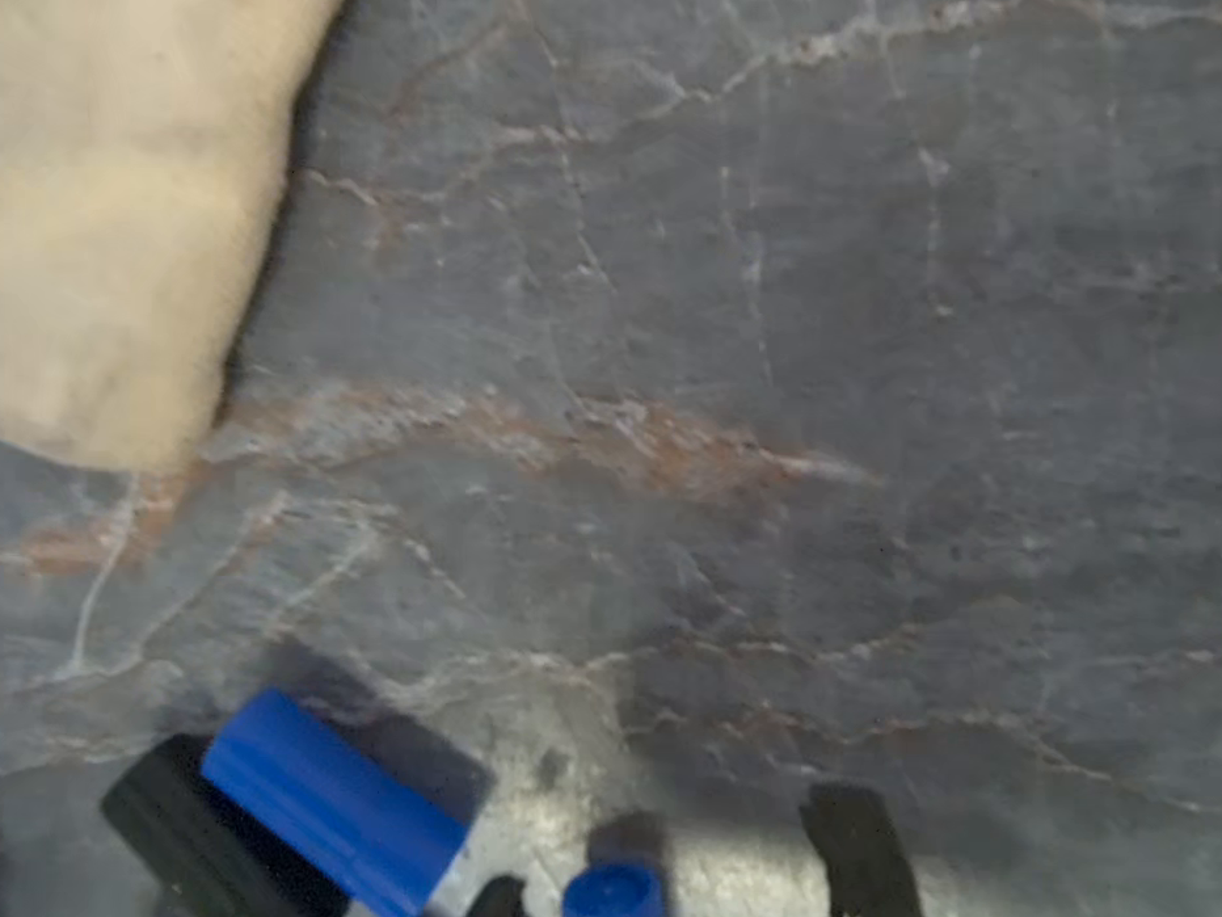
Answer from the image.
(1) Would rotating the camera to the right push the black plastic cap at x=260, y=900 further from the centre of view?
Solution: yes
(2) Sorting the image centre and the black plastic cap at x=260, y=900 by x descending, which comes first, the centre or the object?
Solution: the centre
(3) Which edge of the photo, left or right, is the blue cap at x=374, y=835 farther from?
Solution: right
